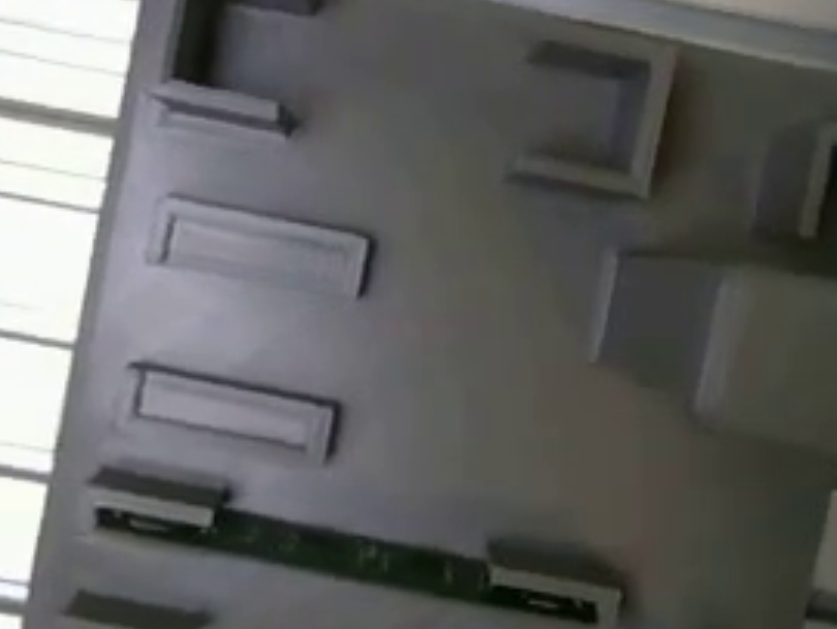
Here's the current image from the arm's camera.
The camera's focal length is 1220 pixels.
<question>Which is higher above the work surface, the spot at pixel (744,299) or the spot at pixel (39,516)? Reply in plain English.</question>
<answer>The spot at pixel (744,299) is higher.</answer>
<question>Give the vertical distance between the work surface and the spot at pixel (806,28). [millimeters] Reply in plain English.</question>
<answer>It's 0 millimeters up.</answer>
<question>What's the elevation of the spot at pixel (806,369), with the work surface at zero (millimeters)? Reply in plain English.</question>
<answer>Its height is 146 millimeters.</answer>
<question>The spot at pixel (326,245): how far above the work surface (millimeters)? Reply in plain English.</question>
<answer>Its height is 17 millimeters.</answer>
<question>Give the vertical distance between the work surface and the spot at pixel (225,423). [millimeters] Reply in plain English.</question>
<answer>Its height is 18 millimeters.</answer>
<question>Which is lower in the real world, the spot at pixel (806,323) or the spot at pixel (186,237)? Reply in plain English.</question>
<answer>The spot at pixel (186,237) is lower.</answer>
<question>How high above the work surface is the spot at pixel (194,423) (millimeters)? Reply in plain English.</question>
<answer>Its height is 18 millimeters.</answer>
